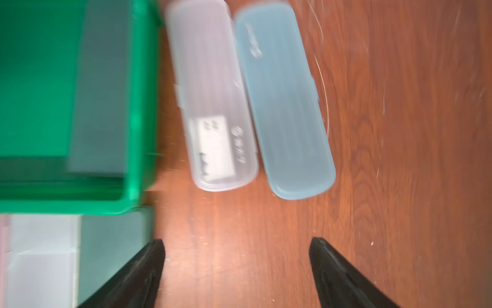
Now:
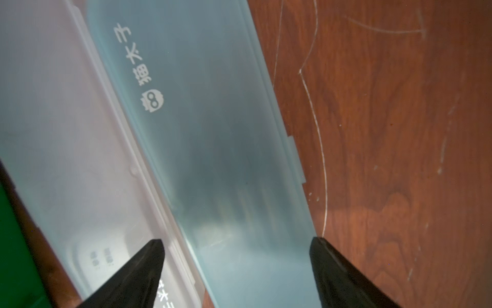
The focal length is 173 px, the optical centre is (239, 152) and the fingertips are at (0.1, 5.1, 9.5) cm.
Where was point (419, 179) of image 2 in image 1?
[374, 115]
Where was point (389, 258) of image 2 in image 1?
[365, 161]
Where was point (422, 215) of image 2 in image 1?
[379, 135]
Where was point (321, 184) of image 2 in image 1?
[325, 113]
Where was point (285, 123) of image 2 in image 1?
[311, 73]
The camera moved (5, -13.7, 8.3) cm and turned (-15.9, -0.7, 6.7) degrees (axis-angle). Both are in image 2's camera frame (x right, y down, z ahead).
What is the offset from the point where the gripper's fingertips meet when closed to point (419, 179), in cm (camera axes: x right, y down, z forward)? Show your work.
In image 1: (374, 115)
Lens distortion: small
Corrected for the turn = (374, 115) rotated by (15.9, 0.7, -6.7) degrees = (385, 41)
Disparity in y = 41 - 179 = -138 px
Pixels from centre = 41 - 152 = -111 px
Depth = (focal length × move down - pixels from centre × move ahead) / disparity = (173 × (-13.7) - (-111) × 8.3) / (-138) = (-2370.1 - (-921.3)) / (-138) = -1448.8 / (-138) = 10.5 cm
Right of the camera = (x - centre x) × depth / focal length = (419 - 239) × 10.5 / 173 = 10.9 cm
Down from the camera = (y - centre y) × depth / focal length = (179 - 152) × 10.5 / 173 = 1.6 cm
From the fingertips = (right, down, depth) - fingertips = (10.9, 1.6, 10.5) - (0.1, 5.1, 9.5) = (10.8, -3.5, 1.0) cm
Would the fingertips close on that exact spot? no
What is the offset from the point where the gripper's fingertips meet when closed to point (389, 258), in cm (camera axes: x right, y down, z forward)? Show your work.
In image 1: (365, 161)
Lens distortion: small
Corrected for the turn = (365, 161) rotated by (15.9, 0.7, -6.7) degrees = (370, 96)
Disparity in y = 96 - 258 = -162 px
Pixels from centre = 96 - 152 = -56 px
Depth = (focal length × move down - pixels from centre × move ahead) / disparity = (173 × (-13.7) - (-56) × 8.3) / (-162) = (-2370.1 - (-464.8)) / (-162) = -1905.3 / (-162) = 11.8 cm
Right of the camera ≈ 10.3 cm
Down from the camera ≈ 6.8 cm
From the fingertips = (right, down, depth) - fingertips = (10.3, 6.8, 11.8) - (0.1, 5.1, 9.5) = (10.2, 1.7, 2.3) cm
Would the fingertips close on that exact spot? no
